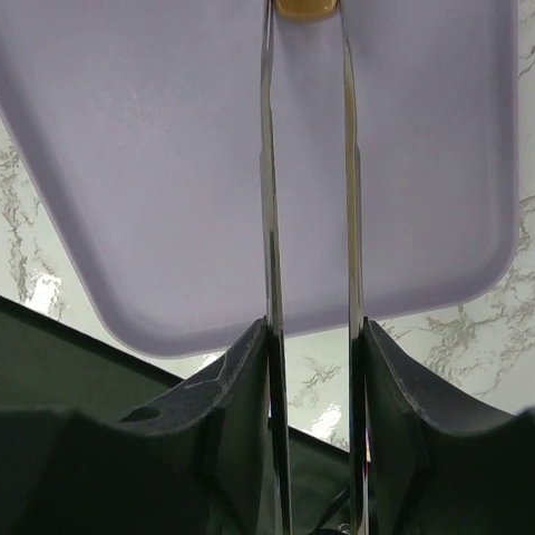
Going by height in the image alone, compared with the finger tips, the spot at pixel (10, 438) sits lower.
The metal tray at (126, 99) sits 13.7 cm from the gripper's fingertips.
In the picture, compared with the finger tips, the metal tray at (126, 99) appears higher.
